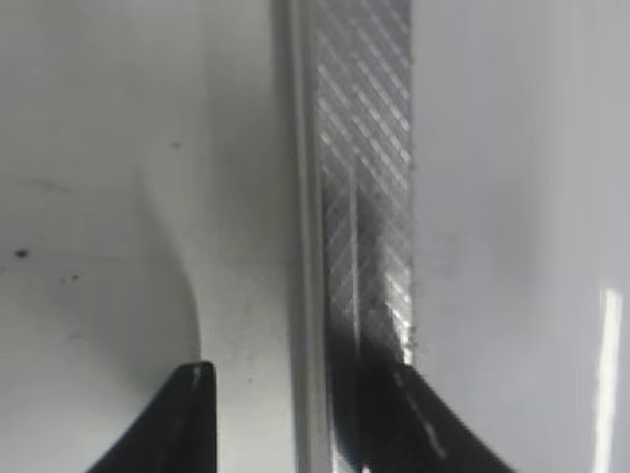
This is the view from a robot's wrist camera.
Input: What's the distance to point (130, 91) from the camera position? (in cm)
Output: 10.5 centimetres
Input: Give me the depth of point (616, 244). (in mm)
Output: 132 millimetres
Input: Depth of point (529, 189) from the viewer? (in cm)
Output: 12.4 centimetres
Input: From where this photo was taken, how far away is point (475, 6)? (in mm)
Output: 113 millimetres
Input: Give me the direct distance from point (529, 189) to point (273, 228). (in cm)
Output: 4.5 centimetres
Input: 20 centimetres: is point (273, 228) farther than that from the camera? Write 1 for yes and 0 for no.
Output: 0
